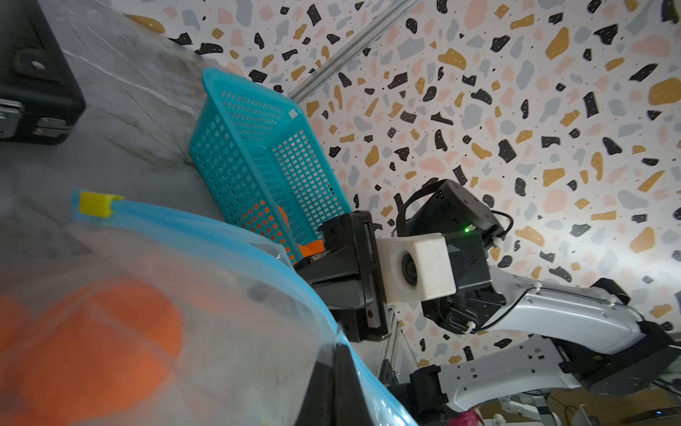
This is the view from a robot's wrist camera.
Estimate the distance between the camera and the point at (x=374, y=151).
736 mm.
Give me the depth of the point at (x=515, y=359).
393 mm.
distance the point at (x=374, y=151) and the point at (x=386, y=177)
84 mm.
What's the range from the camera to the point at (x=514, y=381)?
383 mm.
Who's farther from the camera here, the point at (x=464, y=327) or the point at (x=555, y=209)?
The point at (x=555, y=209).
For this image, determine the depth of the point at (x=386, y=177).
743 mm.
